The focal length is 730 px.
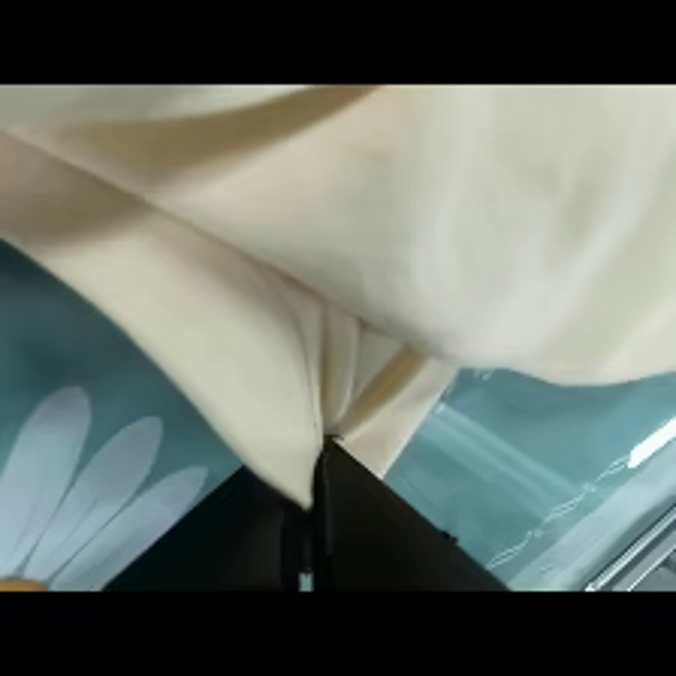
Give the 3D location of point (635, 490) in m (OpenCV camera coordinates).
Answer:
(0.144, 0.063, 0.325)

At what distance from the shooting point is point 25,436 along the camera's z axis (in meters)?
0.131

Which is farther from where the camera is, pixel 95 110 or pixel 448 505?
pixel 448 505

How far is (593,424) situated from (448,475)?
77 millimetres

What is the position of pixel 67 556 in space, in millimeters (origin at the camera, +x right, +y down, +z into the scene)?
(-51, 43, 149)

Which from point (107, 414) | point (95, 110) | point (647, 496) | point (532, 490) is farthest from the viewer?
point (647, 496)

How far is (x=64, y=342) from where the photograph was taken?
126mm

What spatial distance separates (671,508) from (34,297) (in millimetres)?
345

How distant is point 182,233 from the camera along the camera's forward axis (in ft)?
0.419

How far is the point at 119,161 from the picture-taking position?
118 millimetres

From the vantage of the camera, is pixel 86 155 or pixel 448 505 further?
pixel 448 505

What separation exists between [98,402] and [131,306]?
0.022 metres

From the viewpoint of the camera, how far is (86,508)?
0.146m

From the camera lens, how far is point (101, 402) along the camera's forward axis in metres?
0.137

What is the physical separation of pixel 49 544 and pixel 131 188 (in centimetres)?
7.4

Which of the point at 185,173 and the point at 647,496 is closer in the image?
the point at 185,173

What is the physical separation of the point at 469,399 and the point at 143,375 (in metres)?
0.108

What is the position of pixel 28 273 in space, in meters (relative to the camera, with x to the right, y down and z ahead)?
(-0.046, -0.012, 0.116)

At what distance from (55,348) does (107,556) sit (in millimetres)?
54

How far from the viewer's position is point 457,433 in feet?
0.713

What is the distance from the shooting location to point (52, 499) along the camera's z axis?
14.1 cm

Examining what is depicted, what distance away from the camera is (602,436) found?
27.8 cm

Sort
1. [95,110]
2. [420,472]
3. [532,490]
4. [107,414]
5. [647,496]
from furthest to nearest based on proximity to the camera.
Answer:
[647,496] → [532,490] → [420,472] → [107,414] → [95,110]
